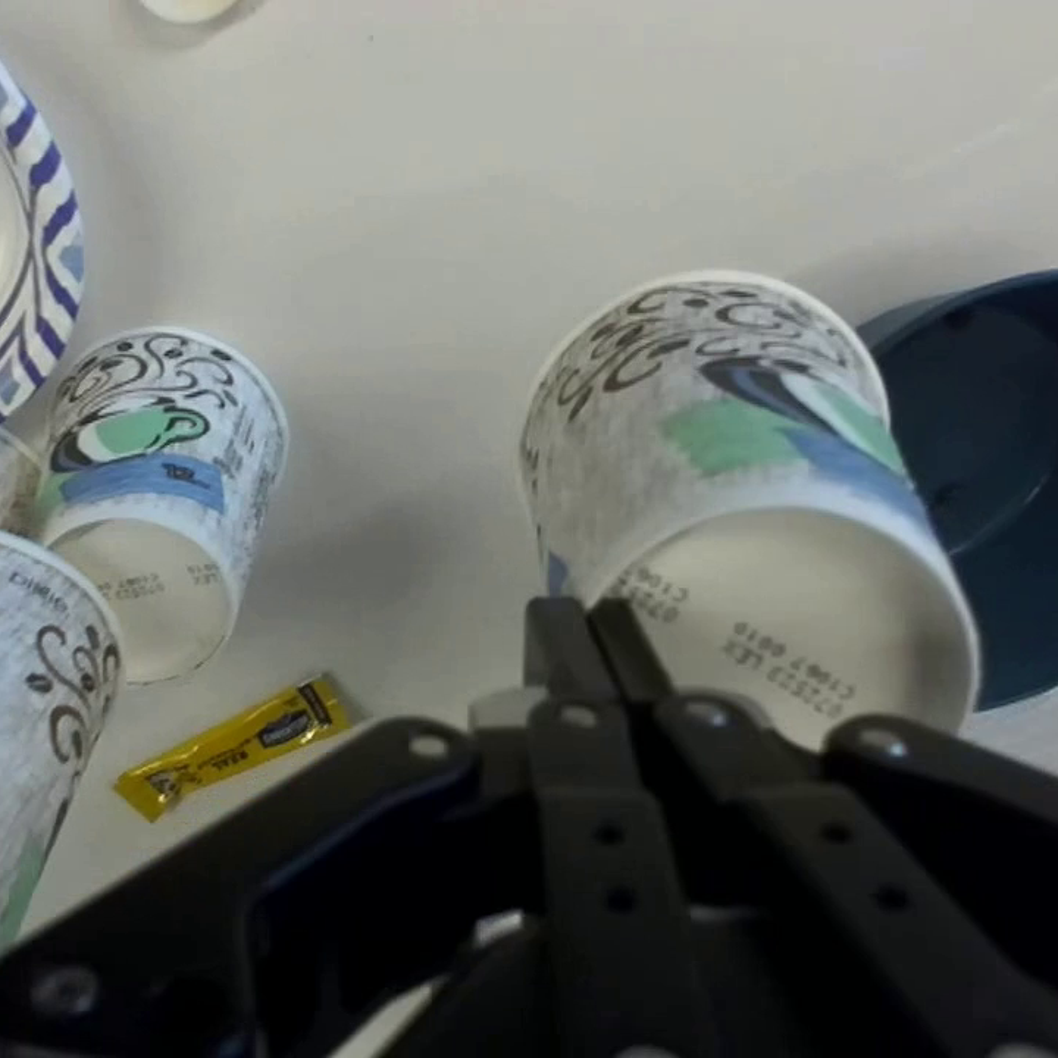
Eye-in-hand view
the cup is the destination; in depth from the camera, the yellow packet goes closer
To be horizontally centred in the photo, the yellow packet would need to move right.
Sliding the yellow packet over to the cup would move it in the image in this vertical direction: up.
